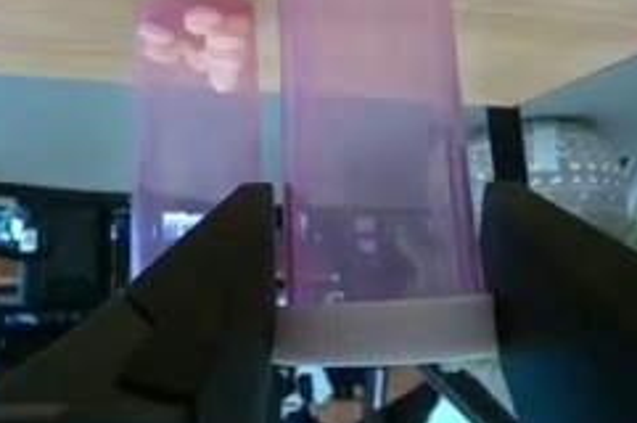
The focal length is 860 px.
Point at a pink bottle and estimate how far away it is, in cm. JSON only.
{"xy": [389, 307], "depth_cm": 9.3}
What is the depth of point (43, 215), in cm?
51.7
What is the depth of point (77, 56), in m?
0.18
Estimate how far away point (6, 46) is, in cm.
17.1
